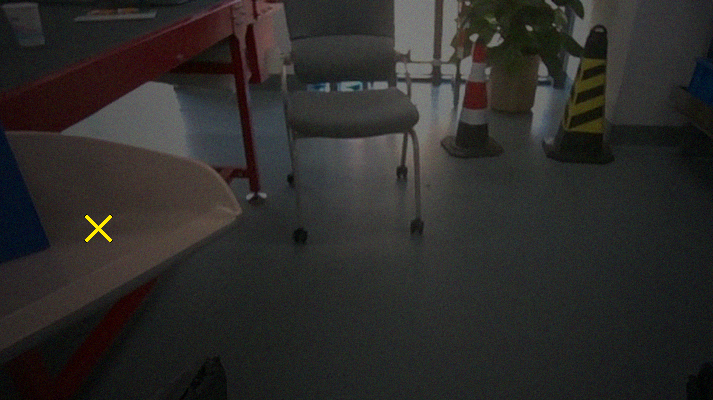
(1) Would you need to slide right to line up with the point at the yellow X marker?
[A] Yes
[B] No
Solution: B
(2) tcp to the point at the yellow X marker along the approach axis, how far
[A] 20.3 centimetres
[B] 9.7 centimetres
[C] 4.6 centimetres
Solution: A
